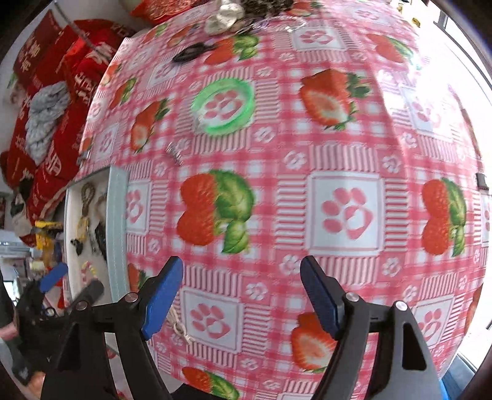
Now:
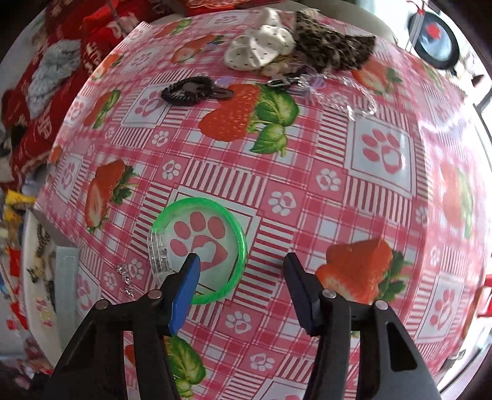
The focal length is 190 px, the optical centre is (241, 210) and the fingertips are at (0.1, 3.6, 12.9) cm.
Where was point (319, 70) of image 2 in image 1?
[264, 17]
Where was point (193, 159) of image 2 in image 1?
[207, 75]
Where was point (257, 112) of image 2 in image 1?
[235, 47]
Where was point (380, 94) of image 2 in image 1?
[307, 16]
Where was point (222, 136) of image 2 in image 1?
[219, 62]
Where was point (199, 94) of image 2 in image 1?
[197, 51]
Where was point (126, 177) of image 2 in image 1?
[163, 104]
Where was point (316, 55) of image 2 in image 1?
[258, 11]
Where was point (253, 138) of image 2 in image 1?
[238, 56]
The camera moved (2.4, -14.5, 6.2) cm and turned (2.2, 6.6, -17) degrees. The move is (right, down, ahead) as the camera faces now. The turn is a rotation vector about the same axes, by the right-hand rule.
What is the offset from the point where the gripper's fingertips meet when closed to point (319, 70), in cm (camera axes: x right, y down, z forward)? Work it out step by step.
Match in image 1: (264, 17)
Lens distortion: too large to triangulate
Depth by eye ≈ 14.4 cm
Right of the camera ≈ 8.2 cm
Down from the camera ≈ -14.5 cm
Offset = (right, down, depth) - fingertips = (8.2, -14.5, 14.4) - (0.1, 3.6, 12.9) = (8.1, -18.1, 1.5) cm
Would closing now pinch that exact spot? no
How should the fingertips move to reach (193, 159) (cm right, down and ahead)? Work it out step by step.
Match in image 1: (207, 75)
Lens distortion: too large to triangulate
Depth by eye ≈ 15.4 cm
Right of the camera ≈ -4.1 cm
Down from the camera ≈ -4.3 cm
Offset = (right, down, depth) - fingertips = (-4.1, -4.3, 15.4) - (0.1, 3.6, 12.9) = (-4.2, -7.9, 2.5) cm
Would closing now pinch that exact spot? no
